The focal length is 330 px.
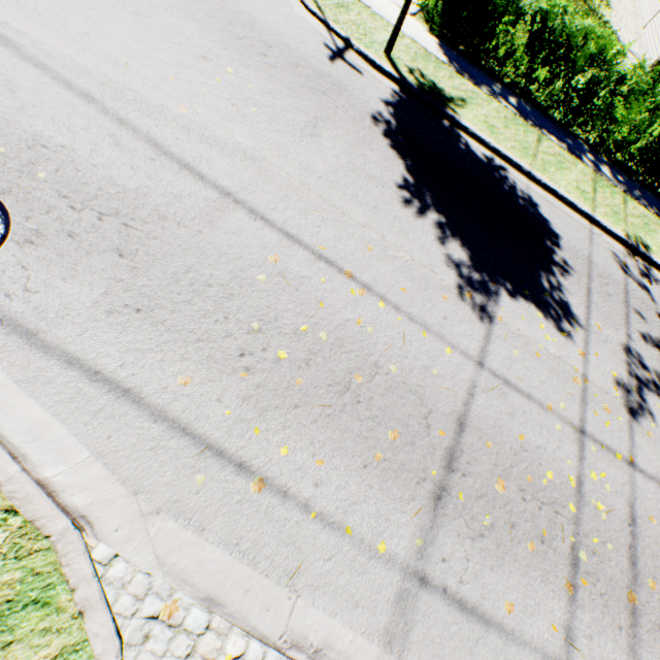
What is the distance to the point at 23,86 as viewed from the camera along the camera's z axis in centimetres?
407

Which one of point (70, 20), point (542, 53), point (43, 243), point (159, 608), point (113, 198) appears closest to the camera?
point (159, 608)

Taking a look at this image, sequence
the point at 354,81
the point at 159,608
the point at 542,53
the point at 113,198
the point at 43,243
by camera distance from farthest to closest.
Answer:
the point at 542,53 > the point at 354,81 > the point at 113,198 > the point at 43,243 > the point at 159,608

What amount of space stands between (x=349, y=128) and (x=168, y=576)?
6.74 meters

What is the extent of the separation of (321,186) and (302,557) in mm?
4763

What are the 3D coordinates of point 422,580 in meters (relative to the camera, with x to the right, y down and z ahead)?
(0.90, 2.43, 3.20)

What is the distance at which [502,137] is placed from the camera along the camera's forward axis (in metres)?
7.62

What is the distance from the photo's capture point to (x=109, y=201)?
12.6ft

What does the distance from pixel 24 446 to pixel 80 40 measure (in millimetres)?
5566

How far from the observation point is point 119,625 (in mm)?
2416

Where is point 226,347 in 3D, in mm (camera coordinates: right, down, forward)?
(-1113, 183, 3543)

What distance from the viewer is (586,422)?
4824 millimetres

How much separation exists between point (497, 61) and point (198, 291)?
10.0 metres

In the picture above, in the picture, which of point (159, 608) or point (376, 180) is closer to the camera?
point (159, 608)

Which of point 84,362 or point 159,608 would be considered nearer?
point 159,608

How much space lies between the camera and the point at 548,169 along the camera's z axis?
770cm

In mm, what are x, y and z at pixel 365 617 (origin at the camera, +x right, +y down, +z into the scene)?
(315, 2543, 2922)

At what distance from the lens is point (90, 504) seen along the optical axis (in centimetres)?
264

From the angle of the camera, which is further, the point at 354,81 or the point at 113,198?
the point at 354,81

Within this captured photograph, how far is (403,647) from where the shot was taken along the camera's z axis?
9.57 feet

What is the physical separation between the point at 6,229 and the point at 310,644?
4.79 meters

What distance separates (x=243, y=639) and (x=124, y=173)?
4.94 metres

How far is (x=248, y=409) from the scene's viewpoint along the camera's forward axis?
11.0 ft
